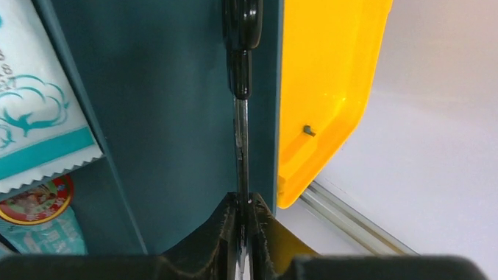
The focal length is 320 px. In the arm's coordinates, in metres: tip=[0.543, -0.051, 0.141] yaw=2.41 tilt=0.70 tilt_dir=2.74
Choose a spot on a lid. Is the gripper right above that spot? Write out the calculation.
Lid: at (35, 206)
Spot straight below the gripper: (205, 165)
Gap right in the image: about -0.074 m
Gap up in the image: about 0.025 m (measured in the arm's xy plane; from this camera angle, the point appears below the landing spot)
Image right, in the arm's axes = (cos(yaw), sin(yaw)) = (cos(2.41), sin(2.41)) = (-0.744, 0.668)
Image up, in the arm's axes = (-sin(yaw), cos(yaw)) = (-0.668, -0.744)
Move = gap right * image right + gap up * image up = -0.074 * (-0.744, 0.668) + 0.025 * (-0.668, -0.744) = (0.038, -0.068) m
New position = tip + move = (0.543, -0.051) + (0.038, -0.068) = (0.581, -0.119) m
Distance to move = sqrt(0.038^2 + (-0.068)^2) = 0.078 m
Lined up (within 0.02 m)? 0.078 >= 0.02, so no
